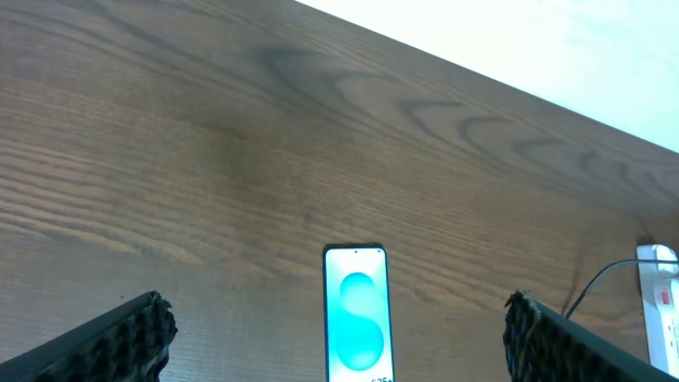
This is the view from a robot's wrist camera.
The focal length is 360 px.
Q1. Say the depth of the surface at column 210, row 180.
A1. 0.376 m.

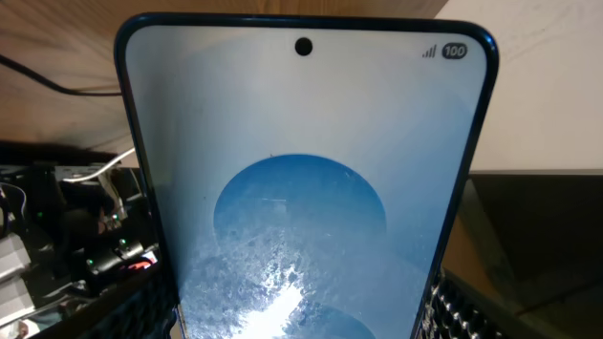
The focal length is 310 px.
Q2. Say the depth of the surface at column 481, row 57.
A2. 0.062 m.

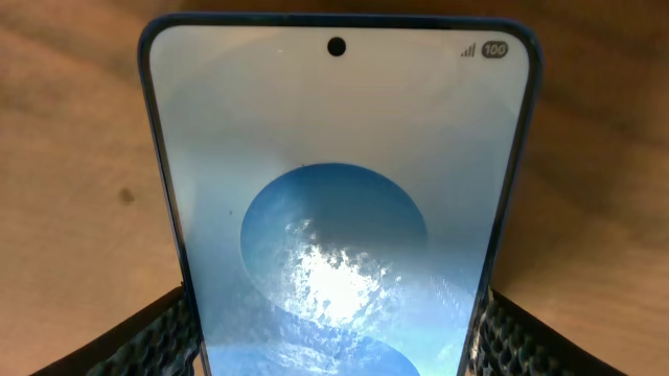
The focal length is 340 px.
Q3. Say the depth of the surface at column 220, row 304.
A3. 0.085 m.

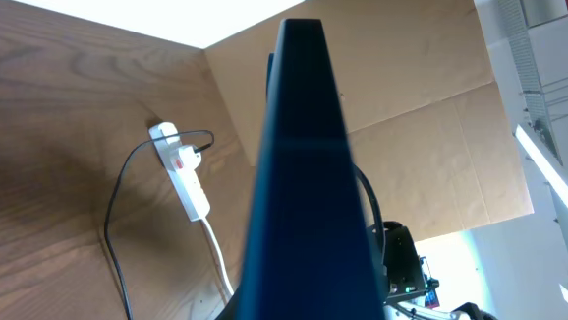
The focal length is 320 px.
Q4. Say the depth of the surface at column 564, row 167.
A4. 2.748 m.

